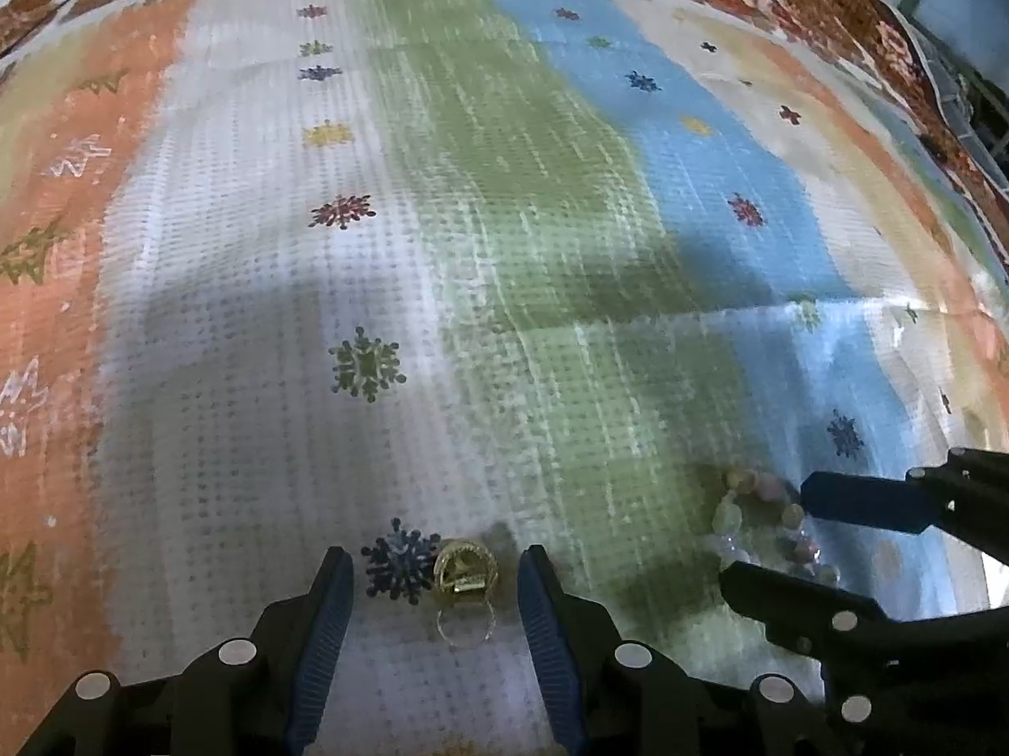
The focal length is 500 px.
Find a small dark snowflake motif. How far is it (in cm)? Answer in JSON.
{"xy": [400, 561], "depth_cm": 12.9}
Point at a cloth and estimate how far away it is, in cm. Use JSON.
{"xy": [301, 240], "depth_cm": 15.6}
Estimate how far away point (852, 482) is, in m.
0.13
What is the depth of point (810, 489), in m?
0.14
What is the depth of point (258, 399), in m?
0.14
